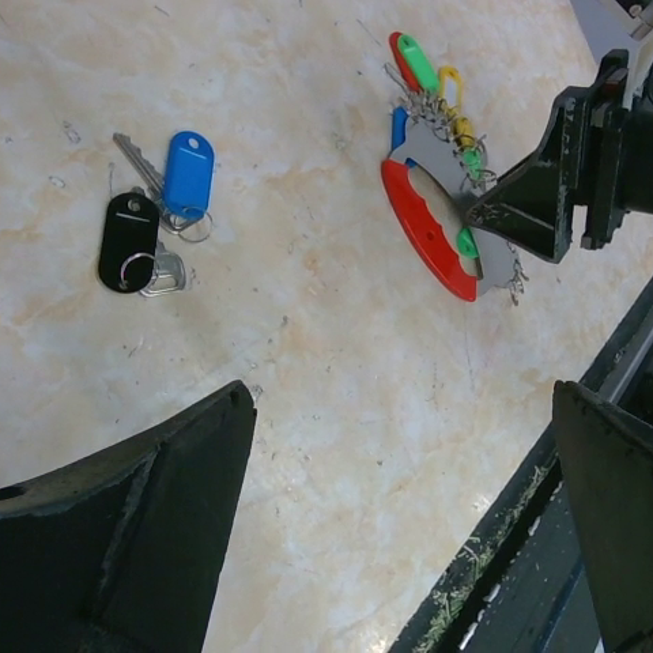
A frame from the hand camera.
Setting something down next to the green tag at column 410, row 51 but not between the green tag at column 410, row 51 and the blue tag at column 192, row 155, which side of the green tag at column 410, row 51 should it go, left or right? right
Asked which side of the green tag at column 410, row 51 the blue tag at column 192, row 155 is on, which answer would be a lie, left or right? right
